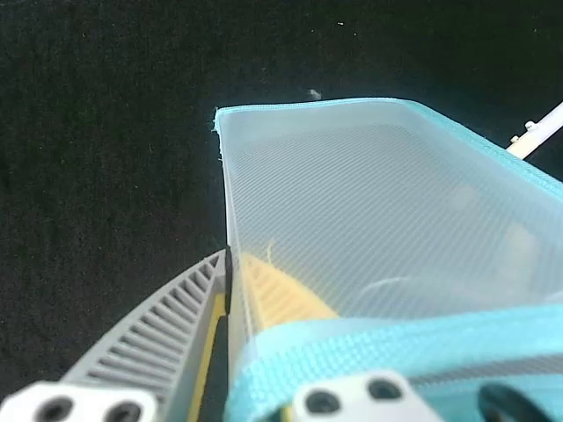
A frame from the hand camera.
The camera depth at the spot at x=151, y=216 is 0.25 meters.
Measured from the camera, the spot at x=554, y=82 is 0.25 meters away.
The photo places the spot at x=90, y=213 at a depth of 0.25 meters.
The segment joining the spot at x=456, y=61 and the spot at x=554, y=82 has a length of 0.07 meters.
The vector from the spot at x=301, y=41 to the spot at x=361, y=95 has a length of 0.05 meters.
